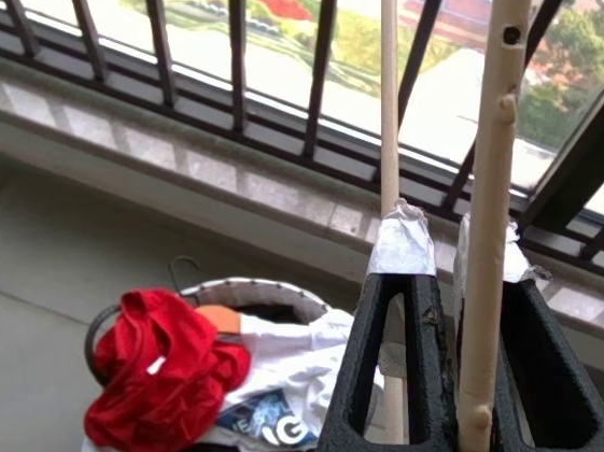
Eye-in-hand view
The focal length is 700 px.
| the red garment near (153, 412) real width | 0.193 m |
| deeper of the red garment near (153, 412) and the laundry basket near (244, 294) | the laundry basket |
| the red garment near (153, 412) ↔ the laundry basket near (244, 294) distance | 0.253 m |
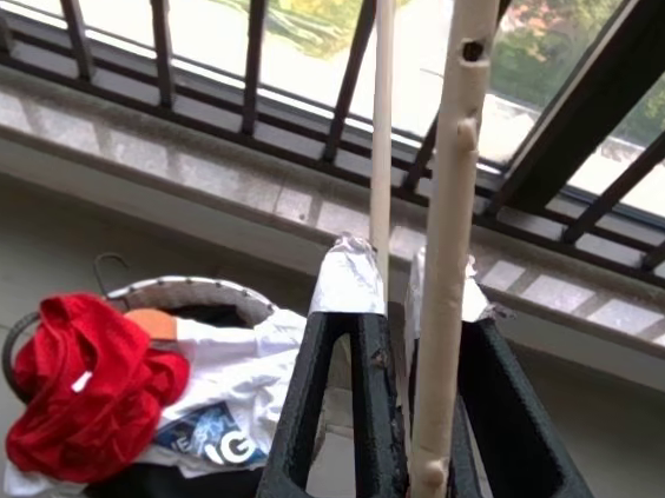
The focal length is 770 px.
| deeper of the laundry basket near (165, 293) and the red garment near (81, 431) | the laundry basket |
| the laundry basket near (165, 293) ↔ the red garment near (81, 431) distance | 0.242 m |
